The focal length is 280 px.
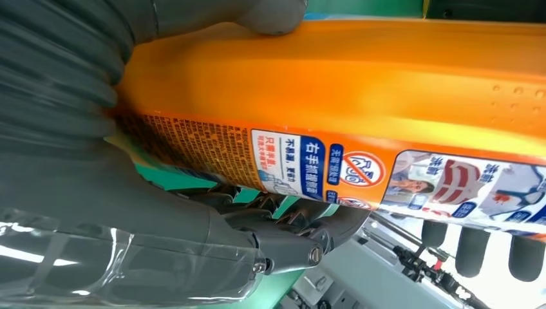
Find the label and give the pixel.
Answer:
(335, 167)

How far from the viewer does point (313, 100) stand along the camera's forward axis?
93 millimetres
